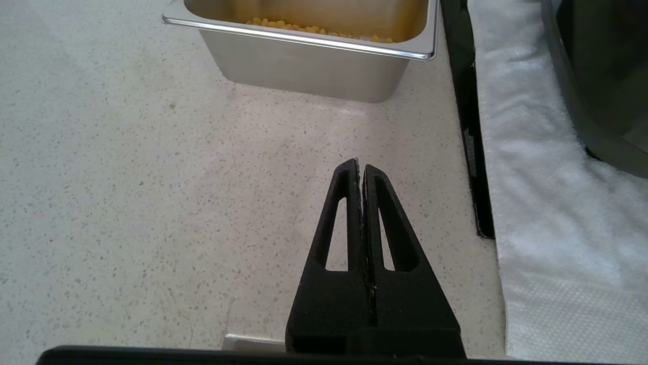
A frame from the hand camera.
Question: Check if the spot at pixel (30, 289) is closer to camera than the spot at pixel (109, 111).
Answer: yes

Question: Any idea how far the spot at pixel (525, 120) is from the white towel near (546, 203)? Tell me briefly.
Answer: Approximately 82mm.

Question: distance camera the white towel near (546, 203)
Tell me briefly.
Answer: The depth is 274mm.

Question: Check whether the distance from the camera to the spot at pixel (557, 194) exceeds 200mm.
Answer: yes

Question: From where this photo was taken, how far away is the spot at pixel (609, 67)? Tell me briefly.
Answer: 268mm or so.

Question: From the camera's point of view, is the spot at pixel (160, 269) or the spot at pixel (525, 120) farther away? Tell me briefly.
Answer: The spot at pixel (525, 120).

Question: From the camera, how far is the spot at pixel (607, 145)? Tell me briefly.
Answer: 274mm from the camera.

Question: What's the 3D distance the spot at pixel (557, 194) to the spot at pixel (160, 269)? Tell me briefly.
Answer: I'd say 333mm.

